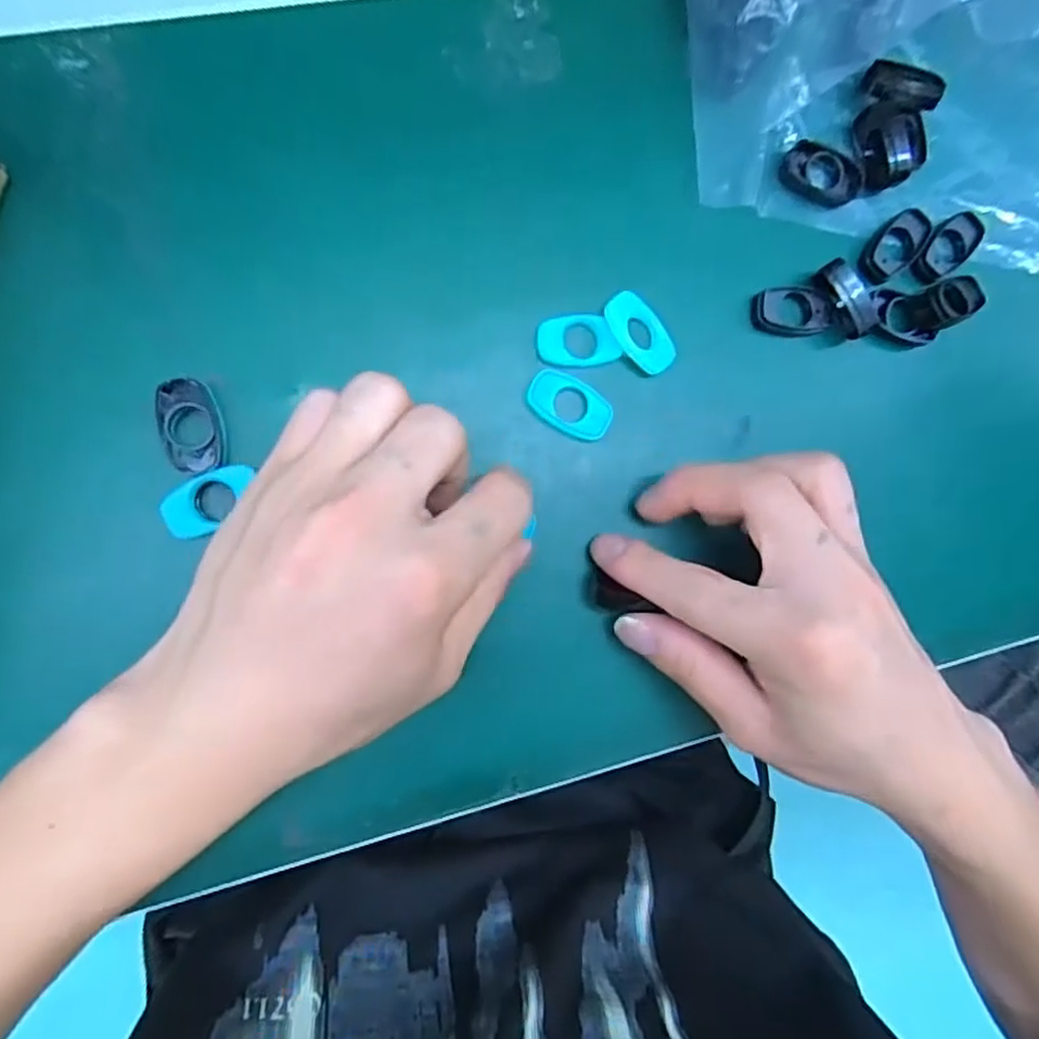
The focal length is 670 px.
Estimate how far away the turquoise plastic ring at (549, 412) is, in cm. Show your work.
Edges: (531, 381), (607, 430)
Actual size ≈ 3.4 cm
Size in pixels = sqrt((607 - 531)^2 + (430 - 381)^2) = 90 px
Distance from the camera = focal length * actual size / size in pixels = 670 * 3.4 / 90 = 25.3 cm
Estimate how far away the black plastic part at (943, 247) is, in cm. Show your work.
Edges: (977, 217), (916, 279)
Actual size ≈ 3.6 cm
Size in pixels = sqrt((977 - 916)^2 + (279 - 217)^2) = 87 px
Distance from the camera = focal length * actual size / size in pixels = 670 * 3.6 / 87 = 27.7 cm
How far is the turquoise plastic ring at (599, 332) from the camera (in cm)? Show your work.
Edges: (535, 349), (618, 344)
Actual size ≈ 3.1 cm
Size in pixels = sqrt((618 - 535)^2 + (349 - 344)^2) = 83 px
Distance from the camera = focal length * actual size / size in pixels = 670 * 3.1 / 83 = 25.0 cm
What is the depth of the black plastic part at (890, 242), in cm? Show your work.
Edges: (925, 214), (863, 276)
Actual size ≈ 3.5 cm
Size in pixels = sqrt((925 - 863)^2 + (276 - 214)^2) = 88 px
Distance from the camera = focal length * actual size / size in pixels = 670 * 3.5 / 88 = 26.6 cm
